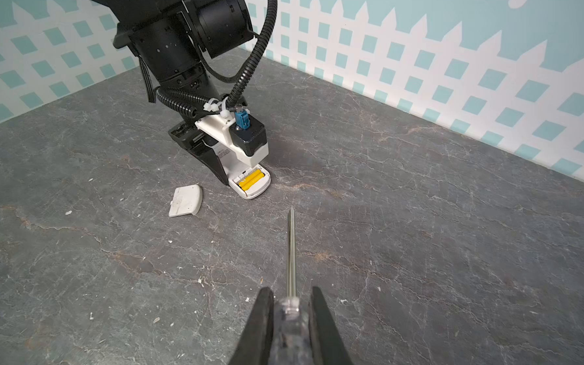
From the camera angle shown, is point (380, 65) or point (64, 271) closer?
point (64, 271)

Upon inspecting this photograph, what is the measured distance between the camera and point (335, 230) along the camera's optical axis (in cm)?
31.7

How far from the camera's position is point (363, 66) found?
525 millimetres

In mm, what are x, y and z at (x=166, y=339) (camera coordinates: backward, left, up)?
(-239, 135, -158)

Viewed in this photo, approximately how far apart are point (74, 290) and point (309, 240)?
29.3 cm

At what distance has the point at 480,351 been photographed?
0.236m

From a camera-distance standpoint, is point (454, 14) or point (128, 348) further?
point (454, 14)

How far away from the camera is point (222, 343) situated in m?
0.238

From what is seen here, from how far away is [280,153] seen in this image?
406 millimetres

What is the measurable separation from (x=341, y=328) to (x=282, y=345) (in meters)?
0.217

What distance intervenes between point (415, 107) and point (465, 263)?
34.4 centimetres

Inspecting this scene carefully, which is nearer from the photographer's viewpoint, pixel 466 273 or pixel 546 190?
pixel 466 273

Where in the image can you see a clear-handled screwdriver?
(291, 248)

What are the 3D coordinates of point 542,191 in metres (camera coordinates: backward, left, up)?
(-0.359, -0.407, -0.014)

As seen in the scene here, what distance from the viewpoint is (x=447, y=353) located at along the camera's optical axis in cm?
23.5

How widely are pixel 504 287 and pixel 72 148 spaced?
2.326 ft

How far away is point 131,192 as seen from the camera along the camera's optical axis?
1.157 ft

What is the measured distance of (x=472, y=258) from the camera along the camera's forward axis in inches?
11.58
